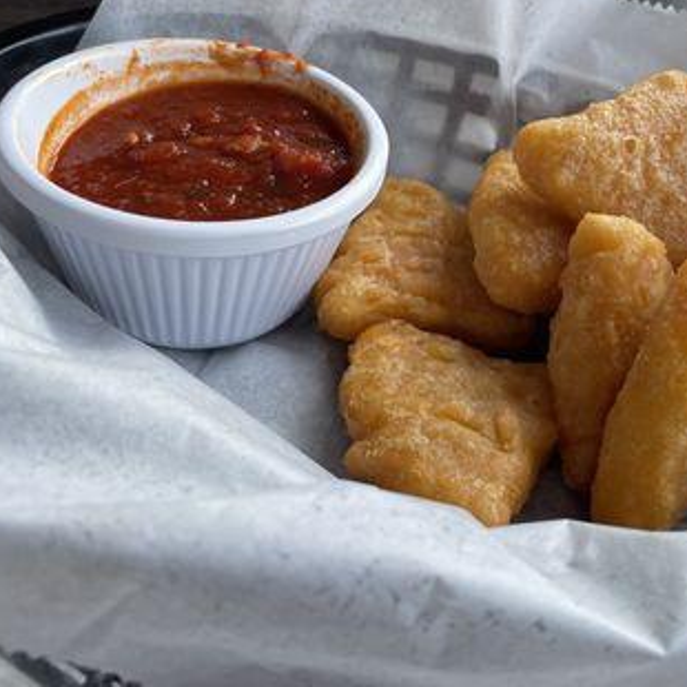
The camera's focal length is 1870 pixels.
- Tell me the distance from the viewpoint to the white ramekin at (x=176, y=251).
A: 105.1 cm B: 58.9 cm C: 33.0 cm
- C
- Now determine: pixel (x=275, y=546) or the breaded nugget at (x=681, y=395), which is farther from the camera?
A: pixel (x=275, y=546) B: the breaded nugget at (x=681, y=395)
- B
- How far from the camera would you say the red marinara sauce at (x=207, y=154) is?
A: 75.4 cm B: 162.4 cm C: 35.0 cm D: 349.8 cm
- C
